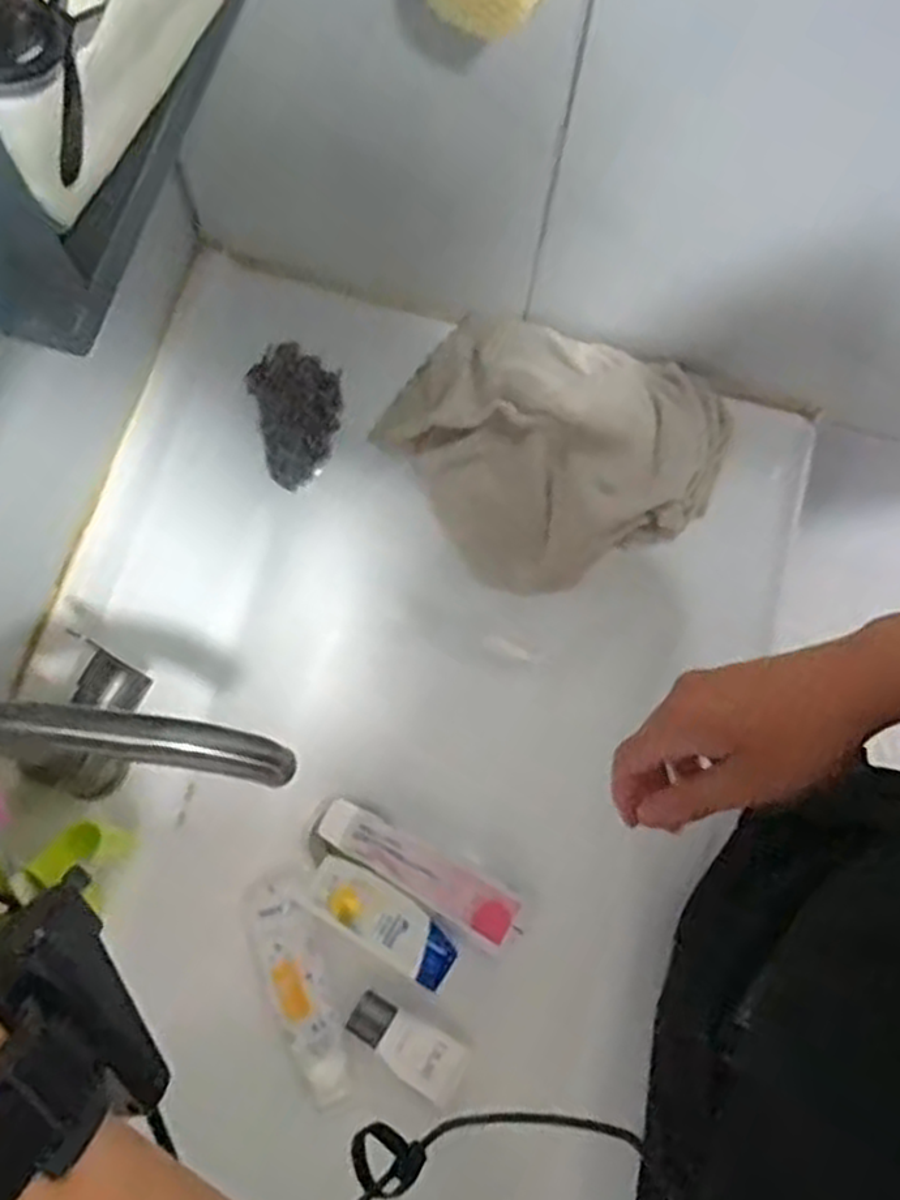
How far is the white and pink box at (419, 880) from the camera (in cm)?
74.9
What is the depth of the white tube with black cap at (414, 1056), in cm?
70.9
